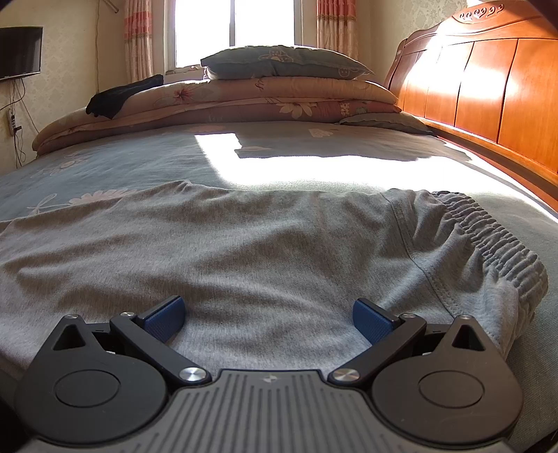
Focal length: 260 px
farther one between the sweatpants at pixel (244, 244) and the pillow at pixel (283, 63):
The pillow.
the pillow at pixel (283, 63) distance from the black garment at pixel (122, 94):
71.7 cm.
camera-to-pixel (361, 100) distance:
92.6 cm.
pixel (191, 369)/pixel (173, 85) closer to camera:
Pixel (191, 369).
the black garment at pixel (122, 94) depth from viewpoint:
89.8 cm.
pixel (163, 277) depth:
16.4 cm.
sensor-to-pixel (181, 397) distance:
4.8 cm.
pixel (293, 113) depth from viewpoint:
95.1 cm.
